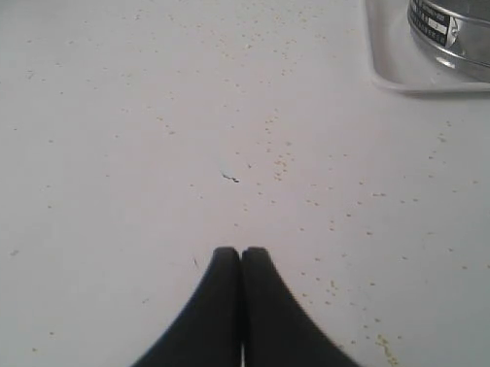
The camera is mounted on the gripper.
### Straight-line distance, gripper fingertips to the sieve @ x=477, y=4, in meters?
0.423

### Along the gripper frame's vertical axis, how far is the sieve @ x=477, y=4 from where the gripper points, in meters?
0.046 up

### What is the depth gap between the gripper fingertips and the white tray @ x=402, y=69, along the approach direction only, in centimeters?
29.9

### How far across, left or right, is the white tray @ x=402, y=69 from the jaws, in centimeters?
13.9 right

